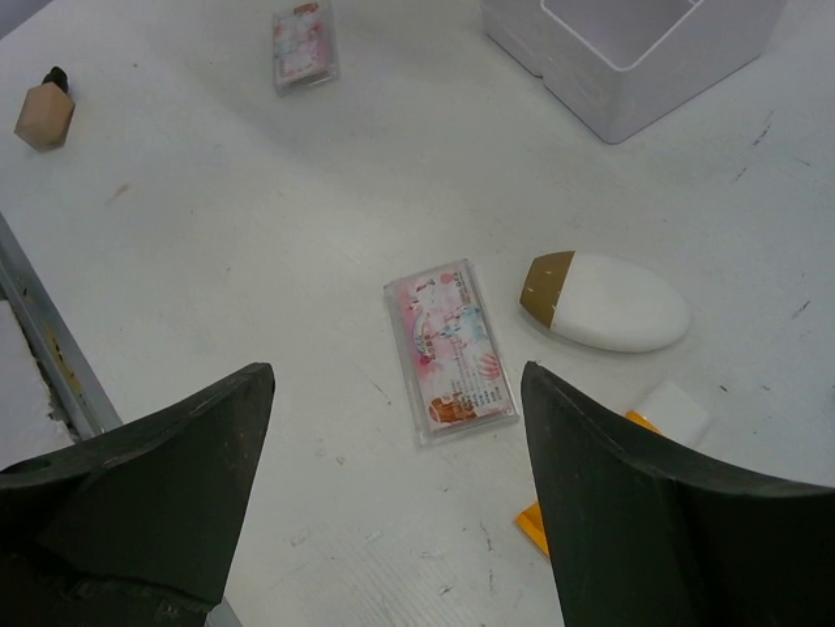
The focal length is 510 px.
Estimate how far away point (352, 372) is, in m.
0.354
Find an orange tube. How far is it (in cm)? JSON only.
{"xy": [532, 529], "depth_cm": 28.3}
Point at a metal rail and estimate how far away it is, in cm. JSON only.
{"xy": [46, 340], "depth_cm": 44.3}
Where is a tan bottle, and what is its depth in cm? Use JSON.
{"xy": [46, 115], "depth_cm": 53.3}
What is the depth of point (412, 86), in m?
0.455
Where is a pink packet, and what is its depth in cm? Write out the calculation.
Location: (450, 350)
Edge pixels: (401, 364), (494, 338)
Span in the image = √((494 - 401)² + (364 - 338)²) = 97 px
Actual span ≈ 6.6 cm
Depth = focal length · actual span / span in the image = 510 · 6.6 / 97 = 34.7 cm
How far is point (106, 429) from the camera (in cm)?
38.8
